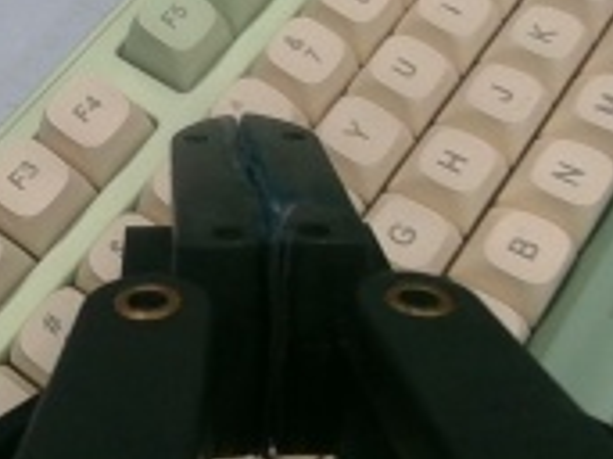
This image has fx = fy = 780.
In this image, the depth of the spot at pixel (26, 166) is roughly 14.4 cm.
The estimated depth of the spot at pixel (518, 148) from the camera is 16.1 cm.
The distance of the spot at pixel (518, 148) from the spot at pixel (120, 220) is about 8.0 cm.
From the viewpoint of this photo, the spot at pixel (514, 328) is 14.1 cm away.
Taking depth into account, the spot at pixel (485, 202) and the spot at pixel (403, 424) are 9.3 cm apart.
